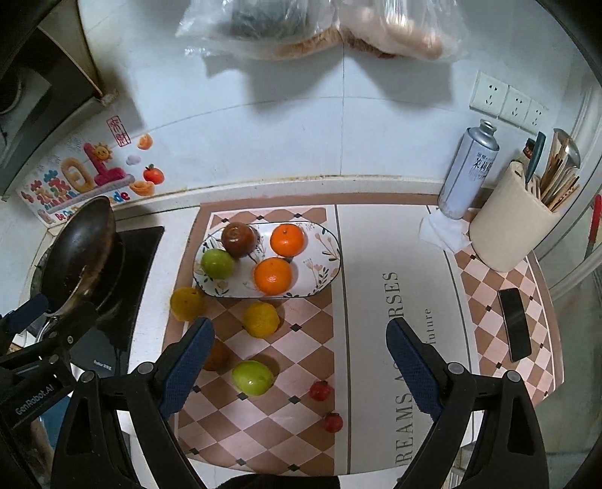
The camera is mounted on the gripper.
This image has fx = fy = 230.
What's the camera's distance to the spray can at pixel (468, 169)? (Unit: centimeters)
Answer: 34.9cm.
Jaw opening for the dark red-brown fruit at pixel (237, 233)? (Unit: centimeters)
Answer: 6.8cm.
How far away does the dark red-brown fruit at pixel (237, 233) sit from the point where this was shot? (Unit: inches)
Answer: 15.8in.
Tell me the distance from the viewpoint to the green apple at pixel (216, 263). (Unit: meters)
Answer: 0.382m.
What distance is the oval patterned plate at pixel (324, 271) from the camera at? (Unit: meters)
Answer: 0.409m.
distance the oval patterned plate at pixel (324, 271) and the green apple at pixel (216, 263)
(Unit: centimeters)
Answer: 18.7cm.
